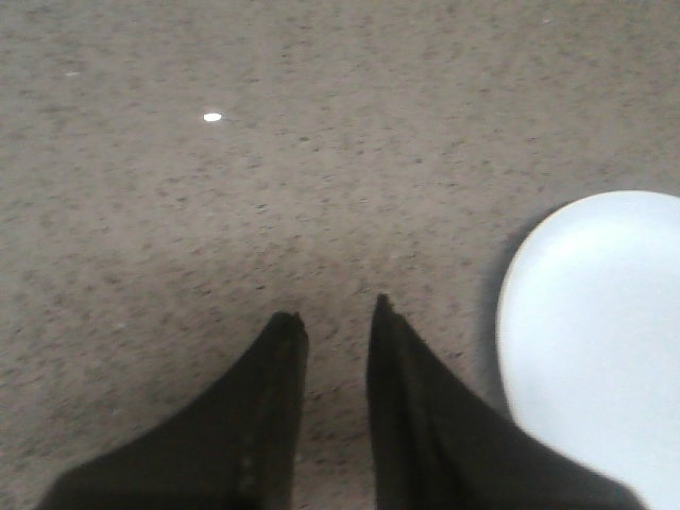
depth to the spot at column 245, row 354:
9.5 centimetres.
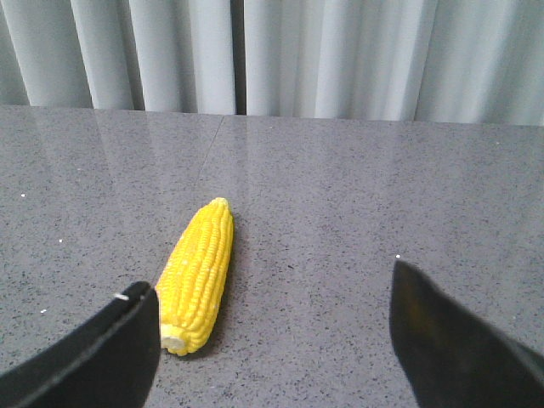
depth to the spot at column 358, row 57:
65.2 centimetres.
